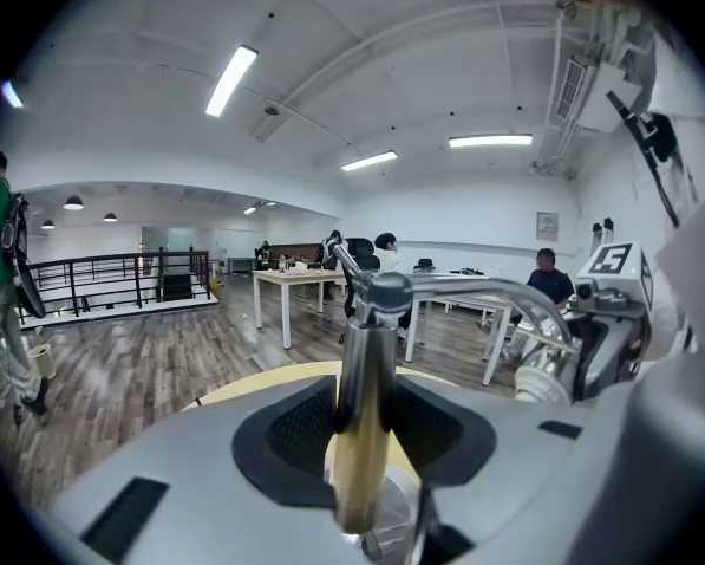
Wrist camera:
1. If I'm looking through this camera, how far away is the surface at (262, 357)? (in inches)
61.0 inches
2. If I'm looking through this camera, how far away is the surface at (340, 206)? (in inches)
198.2 inches
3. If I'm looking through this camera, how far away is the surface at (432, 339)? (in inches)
84.7 inches
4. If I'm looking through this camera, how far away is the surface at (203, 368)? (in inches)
47.8 inches
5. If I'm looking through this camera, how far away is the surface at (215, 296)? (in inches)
132.9 inches
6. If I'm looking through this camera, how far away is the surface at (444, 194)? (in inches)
141.0 inches
